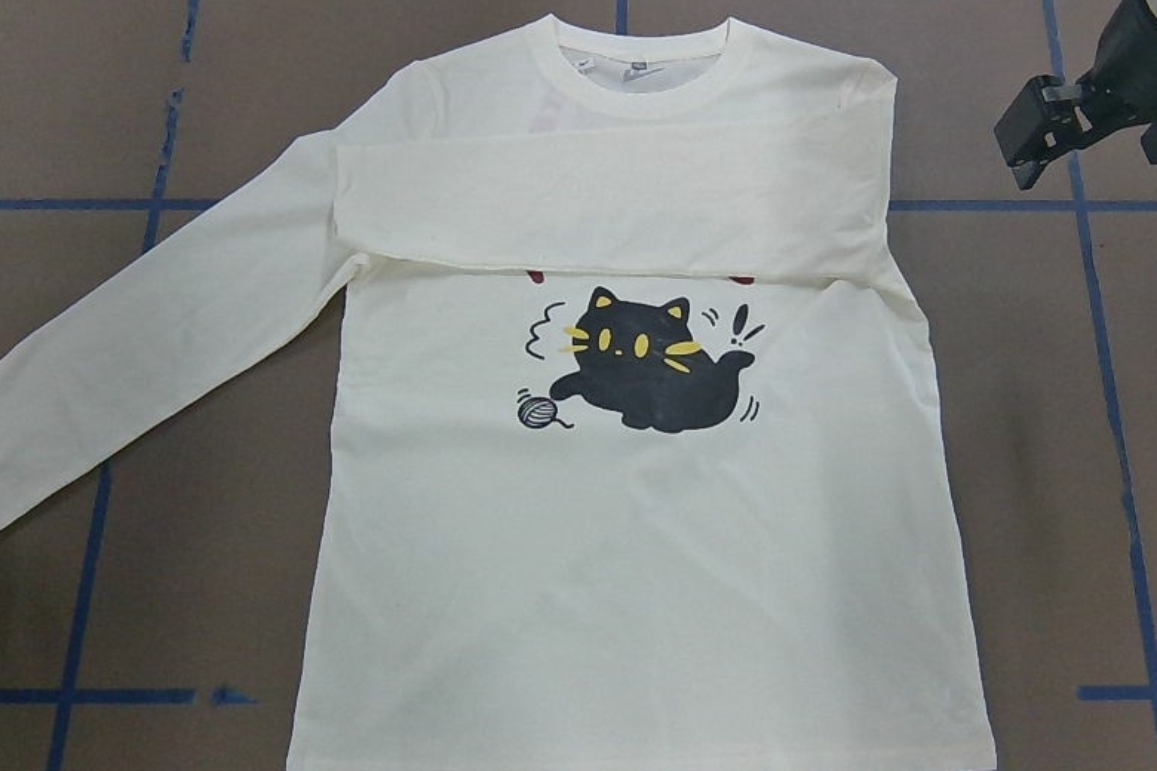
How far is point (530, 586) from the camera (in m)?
0.779
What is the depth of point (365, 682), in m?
0.757
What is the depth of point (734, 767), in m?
0.736
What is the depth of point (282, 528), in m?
0.797
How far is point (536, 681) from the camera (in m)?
0.758
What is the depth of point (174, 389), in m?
0.830
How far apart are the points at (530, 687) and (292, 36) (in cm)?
61.5
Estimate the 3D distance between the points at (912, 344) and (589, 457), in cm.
28.1
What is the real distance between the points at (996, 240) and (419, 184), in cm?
50.0
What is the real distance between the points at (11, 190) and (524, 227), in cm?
44.5
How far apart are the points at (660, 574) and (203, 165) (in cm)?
52.8
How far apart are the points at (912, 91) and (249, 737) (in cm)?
75.7
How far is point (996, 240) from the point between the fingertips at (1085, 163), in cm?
20.2
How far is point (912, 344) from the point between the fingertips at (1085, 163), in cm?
21.4
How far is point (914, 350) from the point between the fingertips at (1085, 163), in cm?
21.6
